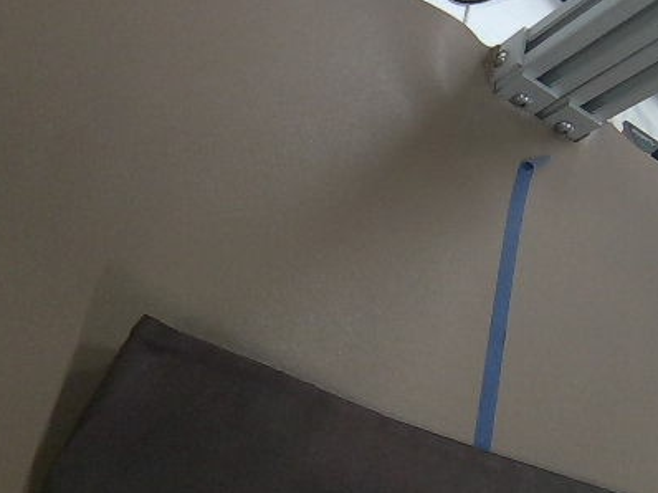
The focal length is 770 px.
Measured from the camera, the farther of the spot at (543, 38) and the spot at (324, 449) is the spot at (543, 38).
Measured from the camera, the farther of the spot at (230, 490) and the spot at (305, 252) is the spot at (305, 252).
As the crow flies, the spot at (452, 437) to the spot at (305, 252) is 108 mm.
The range from the camera to the spot at (452, 437) is 346 mm.
The z-distance from the camera to the spot at (189, 2) is 345 mm.
As the crow flies, the spot at (543, 38) to the spot at (169, 23) is 190 mm.
